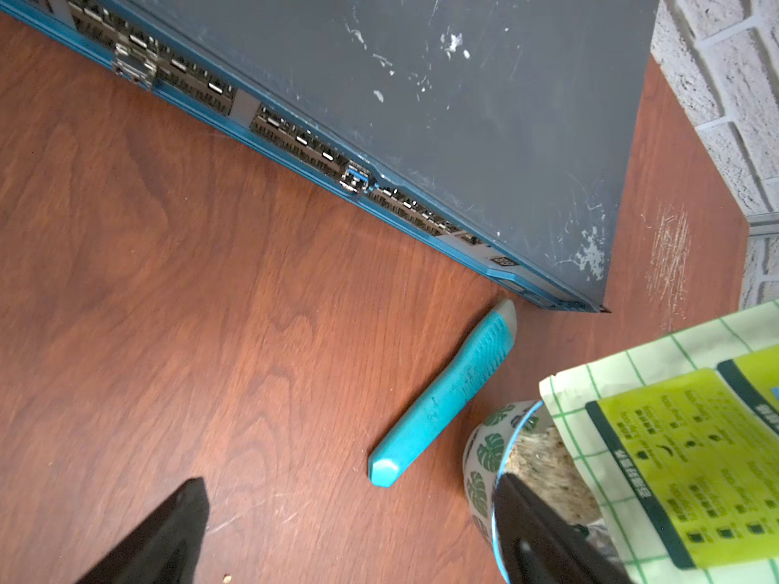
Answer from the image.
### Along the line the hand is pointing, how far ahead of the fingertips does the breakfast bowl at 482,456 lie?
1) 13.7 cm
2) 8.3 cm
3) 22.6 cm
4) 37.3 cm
2) 8.3 cm

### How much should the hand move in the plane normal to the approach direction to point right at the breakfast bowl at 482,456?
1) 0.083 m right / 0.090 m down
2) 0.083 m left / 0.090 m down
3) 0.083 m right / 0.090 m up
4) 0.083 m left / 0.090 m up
1) 0.083 m right / 0.090 m down

